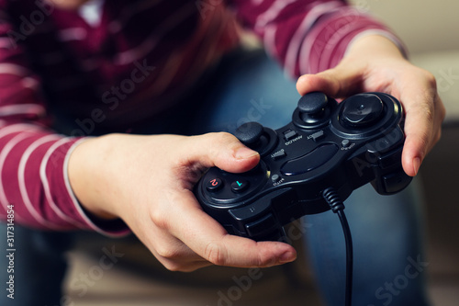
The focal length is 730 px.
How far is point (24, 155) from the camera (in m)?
0.56
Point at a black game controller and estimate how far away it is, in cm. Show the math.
Location: (308, 164)
Endpoints: (206, 211), (402, 118)
Span in the image = √((402 - 206)² + (211 - 118)²) = 217 px
Physical span ≈ 14.0 cm
Distance = focal length × physical span / span in the image = 730 × 14.0 / 217 = 47.1 cm
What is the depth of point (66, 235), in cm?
69.7
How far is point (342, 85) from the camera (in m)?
0.52
